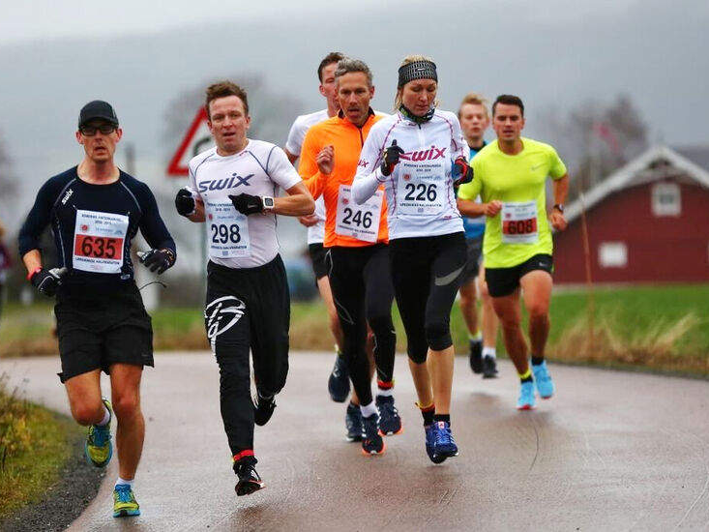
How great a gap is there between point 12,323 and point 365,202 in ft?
65.5

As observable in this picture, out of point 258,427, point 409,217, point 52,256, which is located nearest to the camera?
point 409,217

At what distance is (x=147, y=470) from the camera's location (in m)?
9.56

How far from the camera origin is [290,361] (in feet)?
57.8

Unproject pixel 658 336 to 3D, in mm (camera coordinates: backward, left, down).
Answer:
(-16994, -3417, 789)

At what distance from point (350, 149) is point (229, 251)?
1656 mm

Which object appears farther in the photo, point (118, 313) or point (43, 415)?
point (43, 415)

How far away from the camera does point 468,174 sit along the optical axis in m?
9.05

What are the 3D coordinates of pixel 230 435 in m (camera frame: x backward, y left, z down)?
(-8.05, 0.66, 0.91)

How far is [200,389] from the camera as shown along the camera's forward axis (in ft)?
48.2

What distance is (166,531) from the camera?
7388mm

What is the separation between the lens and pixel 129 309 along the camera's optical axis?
26.0 feet

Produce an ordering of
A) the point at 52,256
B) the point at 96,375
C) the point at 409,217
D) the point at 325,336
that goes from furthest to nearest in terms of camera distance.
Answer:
the point at 52,256, the point at 325,336, the point at 409,217, the point at 96,375

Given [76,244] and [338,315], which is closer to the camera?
[76,244]

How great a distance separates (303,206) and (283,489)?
1.58 m

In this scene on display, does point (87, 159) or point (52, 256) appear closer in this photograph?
point (87, 159)

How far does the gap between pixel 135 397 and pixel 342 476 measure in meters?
1.48

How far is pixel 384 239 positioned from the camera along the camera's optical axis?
9.60 metres

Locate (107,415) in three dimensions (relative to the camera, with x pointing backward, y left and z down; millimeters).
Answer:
(-8084, 1324, 802)

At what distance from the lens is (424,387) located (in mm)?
9316

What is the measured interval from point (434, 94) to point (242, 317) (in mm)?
1916

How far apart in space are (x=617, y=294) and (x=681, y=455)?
3917 cm

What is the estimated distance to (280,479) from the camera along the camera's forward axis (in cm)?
881
